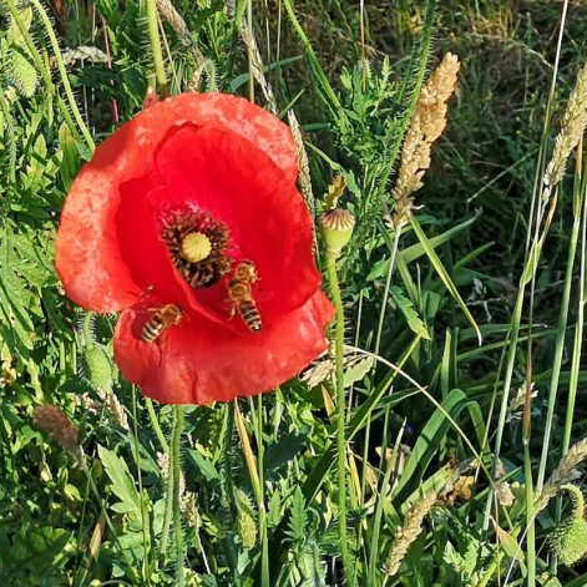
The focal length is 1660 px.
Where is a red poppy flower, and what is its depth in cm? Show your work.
Pixel: (196, 251)
Opposite edges: (161, 101), (233, 395)
Size in pixels = sqrt((233 - 161)^2 + (395 - 101)^2) = 303 px
True size ≈ 6.4 cm
Depth = focal length * true size / size in pixels = 1660 * 6.4 / 303 = 35.1 cm
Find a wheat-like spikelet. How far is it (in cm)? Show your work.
Pixel: (424, 133)
Opposite edges: (396, 224), (450, 54)
Size in pixels = sqrt((450 - 396)^2 + (224 - 54)^2) = 178 px
True size ≈ 4.0 cm
Depth = focal length * true size / size in pixels = 1660 * 4.0 / 178 = 37.3 cm
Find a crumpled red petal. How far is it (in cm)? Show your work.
Pixel: (131, 161)
Opposite edges: (59, 273), (241, 99)
Size in pixels = sqrt((241 - 59)^2 + (273 - 99)^2) = 252 px
True size ≈ 5.3 cm
Depth = focal length * true size / size in pixels = 1660 * 5.3 / 252 = 34.9 cm
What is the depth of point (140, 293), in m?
0.356
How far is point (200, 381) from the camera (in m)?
0.346
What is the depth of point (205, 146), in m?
0.348
